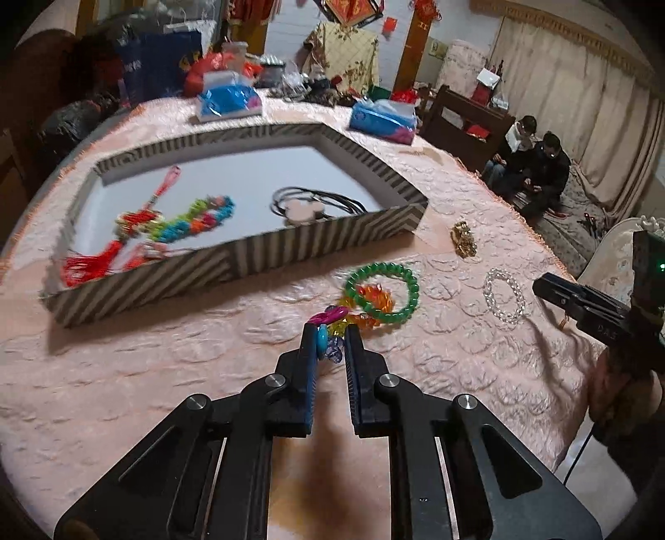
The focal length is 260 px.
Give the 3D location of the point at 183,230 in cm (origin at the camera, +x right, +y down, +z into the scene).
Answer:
(-12.1, -3.4, 18.7)

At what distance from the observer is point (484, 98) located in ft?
7.591

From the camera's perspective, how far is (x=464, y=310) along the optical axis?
7.49 inches

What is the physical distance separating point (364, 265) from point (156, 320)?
0.525ft

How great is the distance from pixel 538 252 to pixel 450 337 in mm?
265

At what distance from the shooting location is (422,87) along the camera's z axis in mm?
2549

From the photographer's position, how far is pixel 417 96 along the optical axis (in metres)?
2.631

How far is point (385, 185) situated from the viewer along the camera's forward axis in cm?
26.4

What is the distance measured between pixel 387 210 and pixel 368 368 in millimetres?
142

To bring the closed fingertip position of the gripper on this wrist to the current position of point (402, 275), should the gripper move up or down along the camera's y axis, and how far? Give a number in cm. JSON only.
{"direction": "up", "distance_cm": 3.2}

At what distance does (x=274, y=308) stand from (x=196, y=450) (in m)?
0.118

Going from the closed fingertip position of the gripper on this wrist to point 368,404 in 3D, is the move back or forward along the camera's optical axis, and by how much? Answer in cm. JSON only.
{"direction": "back", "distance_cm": 6.0}

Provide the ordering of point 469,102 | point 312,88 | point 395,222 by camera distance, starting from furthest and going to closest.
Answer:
point 469,102 > point 312,88 > point 395,222

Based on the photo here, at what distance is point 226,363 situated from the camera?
0.435 feet

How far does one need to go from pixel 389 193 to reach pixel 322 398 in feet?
0.703

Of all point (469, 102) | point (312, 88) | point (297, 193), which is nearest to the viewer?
point (297, 193)

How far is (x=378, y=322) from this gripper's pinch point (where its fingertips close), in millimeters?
49

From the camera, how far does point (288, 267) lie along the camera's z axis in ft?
0.618

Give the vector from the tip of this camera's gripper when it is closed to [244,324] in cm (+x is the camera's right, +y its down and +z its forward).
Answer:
(-5.3, -0.2, 2.1)

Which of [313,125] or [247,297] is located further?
[313,125]

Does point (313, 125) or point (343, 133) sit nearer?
point (313, 125)

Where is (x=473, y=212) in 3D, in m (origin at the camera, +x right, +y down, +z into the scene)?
(0.207, -0.085, 0.317)

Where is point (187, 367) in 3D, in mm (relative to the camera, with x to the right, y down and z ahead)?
(-82, 55, 125)

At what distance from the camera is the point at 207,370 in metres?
0.127

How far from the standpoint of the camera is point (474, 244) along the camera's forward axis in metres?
0.247

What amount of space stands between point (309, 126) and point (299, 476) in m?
0.393

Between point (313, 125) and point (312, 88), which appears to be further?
point (312, 88)
